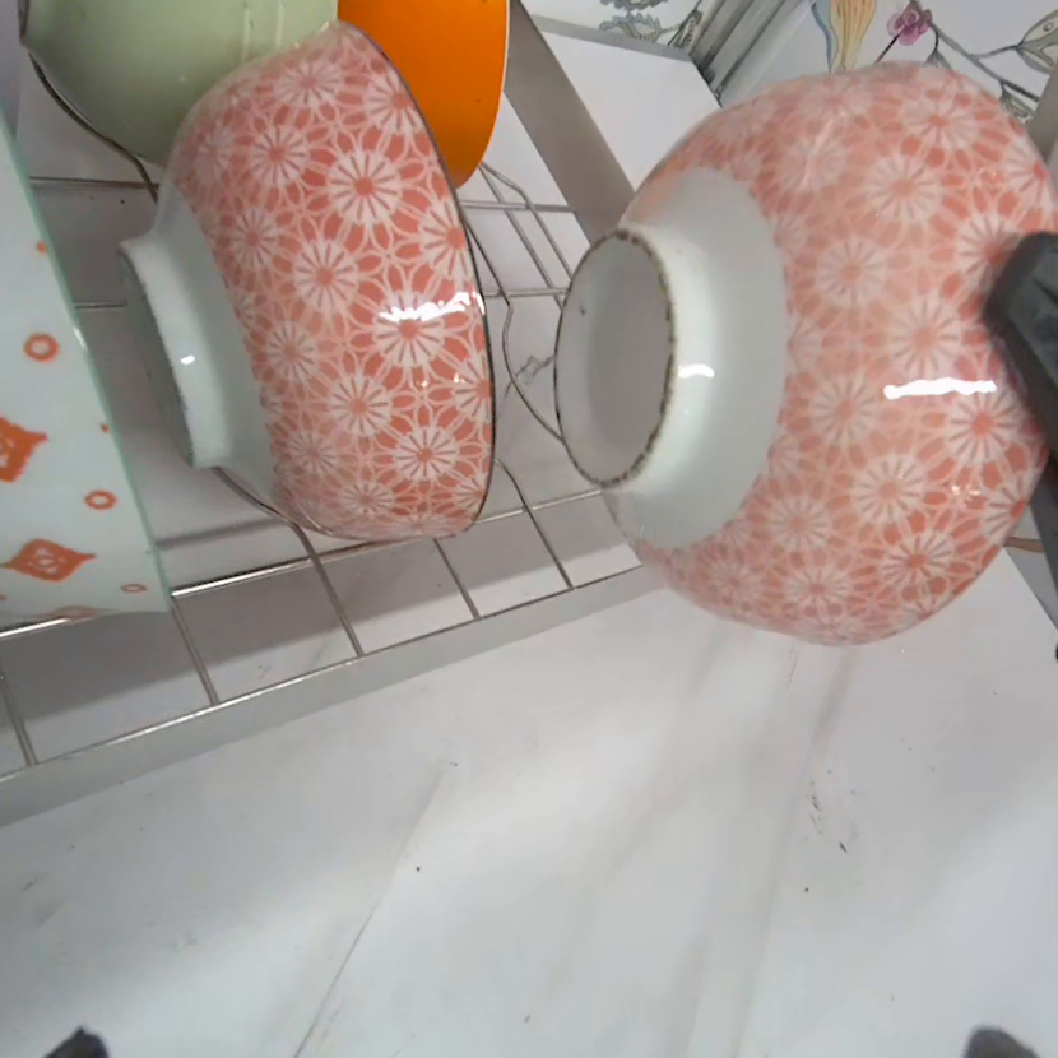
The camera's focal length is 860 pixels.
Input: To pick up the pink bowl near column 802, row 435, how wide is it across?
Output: 3.4 inches
